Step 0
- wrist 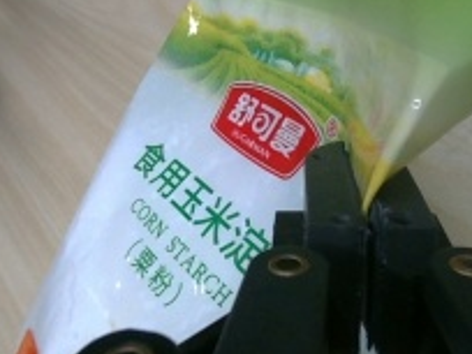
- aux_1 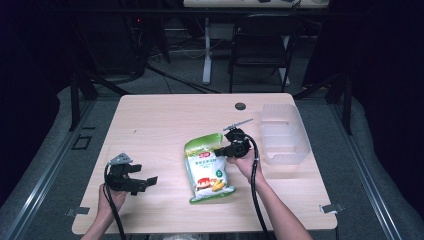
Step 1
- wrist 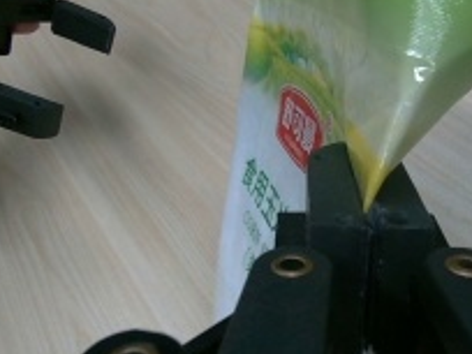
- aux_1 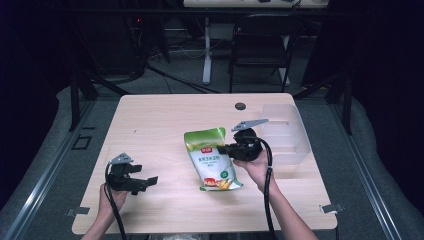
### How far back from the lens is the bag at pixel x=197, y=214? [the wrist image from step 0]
Roughly 15.7 cm from the viewpoint.

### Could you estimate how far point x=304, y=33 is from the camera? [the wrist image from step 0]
Depth: 14.3 cm.

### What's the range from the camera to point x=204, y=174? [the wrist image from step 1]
The camera is 31.9 cm from point x=204, y=174.

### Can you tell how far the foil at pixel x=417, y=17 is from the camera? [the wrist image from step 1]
The depth is 8.2 cm.

